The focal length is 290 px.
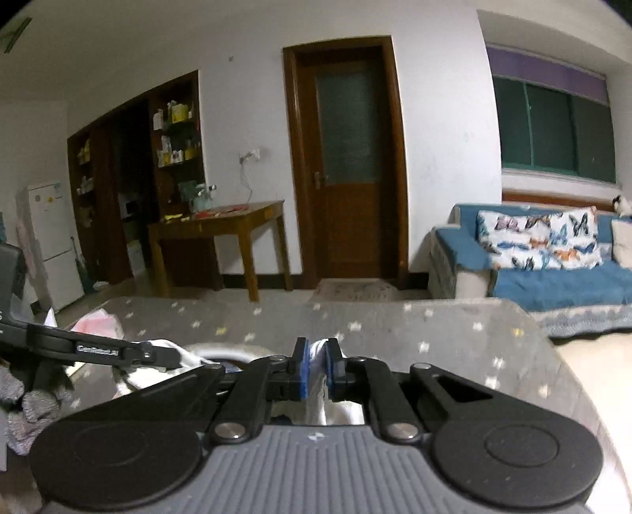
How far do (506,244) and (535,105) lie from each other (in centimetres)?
180.7

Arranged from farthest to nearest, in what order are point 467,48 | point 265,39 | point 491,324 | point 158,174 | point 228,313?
point 158,174 → point 265,39 → point 467,48 → point 228,313 → point 491,324

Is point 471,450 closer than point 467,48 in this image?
Yes

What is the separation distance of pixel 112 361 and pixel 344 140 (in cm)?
237.6

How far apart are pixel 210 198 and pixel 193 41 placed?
162.7cm

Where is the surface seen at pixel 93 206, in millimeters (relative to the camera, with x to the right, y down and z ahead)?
(-2816, -832, 2865)

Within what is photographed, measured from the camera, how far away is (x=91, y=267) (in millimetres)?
2947

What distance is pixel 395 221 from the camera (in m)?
2.301

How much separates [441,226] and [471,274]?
69.8 cm

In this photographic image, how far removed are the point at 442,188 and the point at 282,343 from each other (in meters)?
1.886

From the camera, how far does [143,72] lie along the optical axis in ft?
6.846

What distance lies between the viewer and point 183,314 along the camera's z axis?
673 mm

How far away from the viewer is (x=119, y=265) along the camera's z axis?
120.73 inches

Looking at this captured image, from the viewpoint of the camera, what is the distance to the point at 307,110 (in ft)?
6.896

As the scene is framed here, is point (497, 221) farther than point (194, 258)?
No

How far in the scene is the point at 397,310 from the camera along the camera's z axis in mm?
605

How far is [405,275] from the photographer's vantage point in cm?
220.8

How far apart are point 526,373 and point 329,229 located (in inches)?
85.71

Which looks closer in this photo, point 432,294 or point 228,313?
point 228,313

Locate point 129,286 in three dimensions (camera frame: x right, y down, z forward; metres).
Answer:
(-2.164, 0.161, 2.906)

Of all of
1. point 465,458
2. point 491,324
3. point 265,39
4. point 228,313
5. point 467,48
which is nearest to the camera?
point 465,458

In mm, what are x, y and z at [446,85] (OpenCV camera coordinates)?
(952, -1365, 1660)

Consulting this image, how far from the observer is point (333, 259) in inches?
99.38
